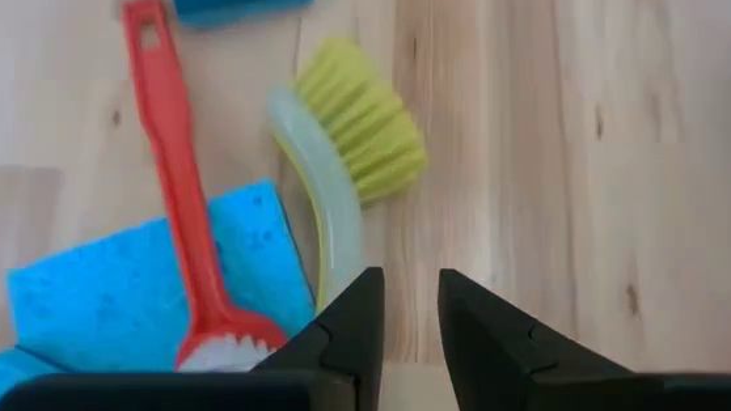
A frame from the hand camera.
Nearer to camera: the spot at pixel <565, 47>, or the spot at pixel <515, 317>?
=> It looks like the spot at pixel <515, 317> is nearer.
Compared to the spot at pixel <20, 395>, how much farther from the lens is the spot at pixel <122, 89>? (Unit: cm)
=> The spot at pixel <122, 89> is 15.8 centimeters farther back.
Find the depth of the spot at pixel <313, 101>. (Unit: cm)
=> About 18.0 centimeters.
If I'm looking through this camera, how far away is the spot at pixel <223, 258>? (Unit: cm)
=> I'd say 16.1 centimeters.
